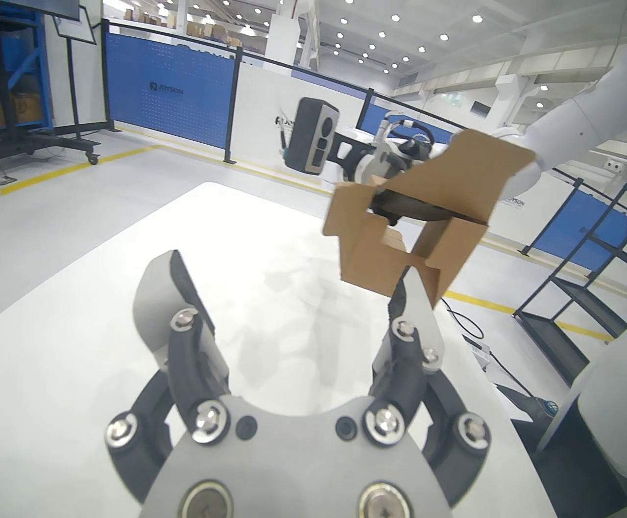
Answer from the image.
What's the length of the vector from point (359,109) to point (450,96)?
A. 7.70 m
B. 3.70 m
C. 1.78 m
B
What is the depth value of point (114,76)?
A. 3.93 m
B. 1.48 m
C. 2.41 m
C
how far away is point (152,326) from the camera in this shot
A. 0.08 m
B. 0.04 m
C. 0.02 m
A
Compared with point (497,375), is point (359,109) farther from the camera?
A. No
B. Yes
B
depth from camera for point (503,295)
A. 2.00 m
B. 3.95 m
A
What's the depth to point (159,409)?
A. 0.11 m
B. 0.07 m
B
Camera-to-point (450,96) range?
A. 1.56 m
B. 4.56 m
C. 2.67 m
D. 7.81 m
B
